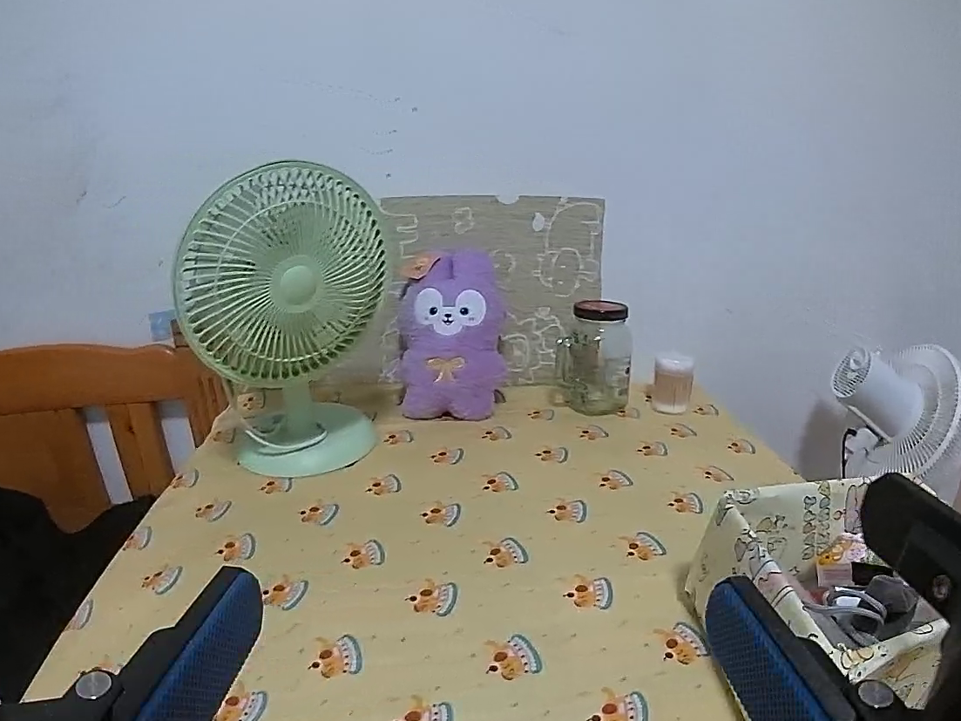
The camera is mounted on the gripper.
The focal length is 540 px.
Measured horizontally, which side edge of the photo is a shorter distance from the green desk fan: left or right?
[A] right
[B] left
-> [B] left
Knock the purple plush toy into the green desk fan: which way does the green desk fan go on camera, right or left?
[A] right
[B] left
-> [B] left
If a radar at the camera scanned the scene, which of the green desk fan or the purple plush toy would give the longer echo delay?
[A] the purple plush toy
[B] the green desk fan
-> [A] the purple plush toy
